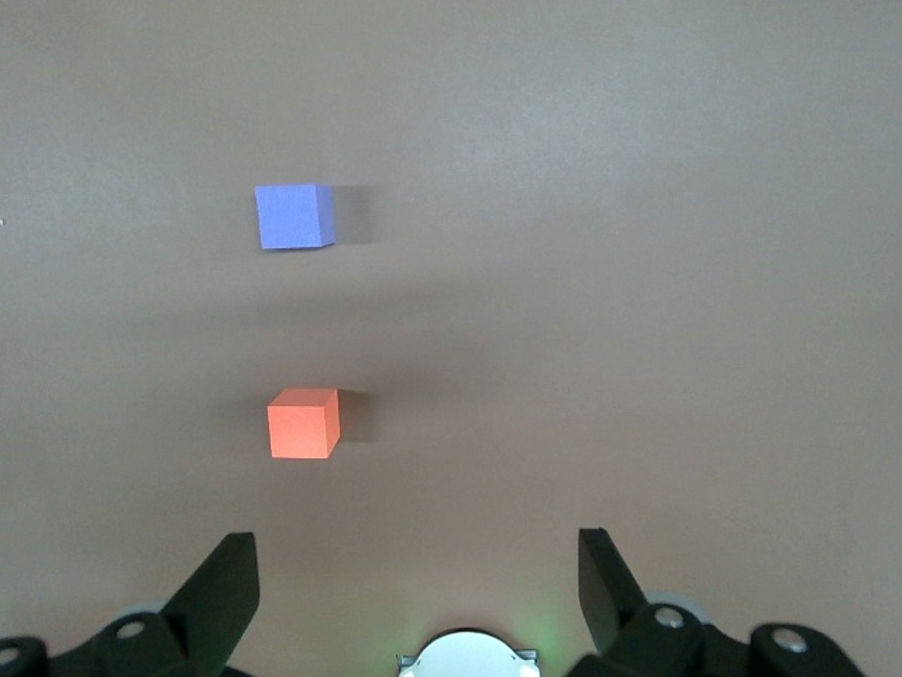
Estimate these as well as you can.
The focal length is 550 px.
> Is the orange block near (305,430) more than 18 cm wide from edge to edge?
No.
> Relative to where the blue block near (296,215) is in the frame, is the orange block near (305,430) up or down?
Down.
